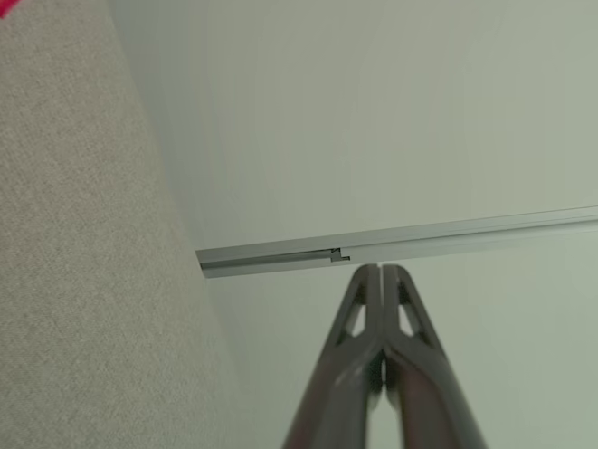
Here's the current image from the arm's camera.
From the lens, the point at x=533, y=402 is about twenty-seven inches away.
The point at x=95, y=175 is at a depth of eleven inches.
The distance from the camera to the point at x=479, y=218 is twenty-one inches.
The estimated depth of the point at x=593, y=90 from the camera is sixteen inches.
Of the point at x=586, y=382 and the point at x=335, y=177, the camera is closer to the point at x=335, y=177.
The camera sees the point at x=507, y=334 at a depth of twenty-five inches.
